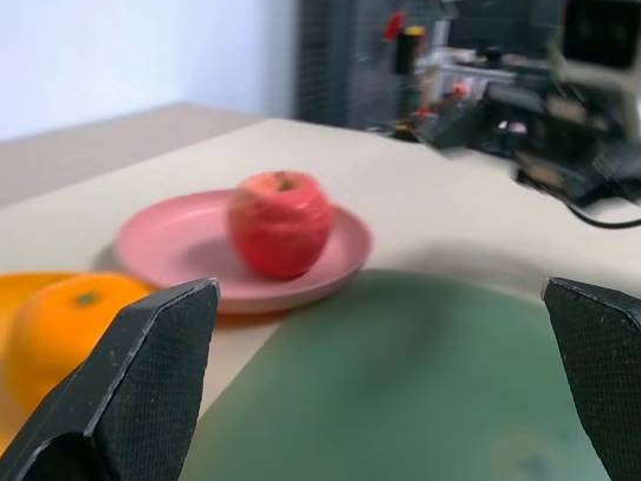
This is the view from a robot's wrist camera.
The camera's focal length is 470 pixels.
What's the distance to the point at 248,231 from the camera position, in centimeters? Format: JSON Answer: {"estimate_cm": 32.2}
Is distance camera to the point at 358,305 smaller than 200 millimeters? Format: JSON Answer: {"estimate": false}
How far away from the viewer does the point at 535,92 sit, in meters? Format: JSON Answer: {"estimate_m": 0.260}
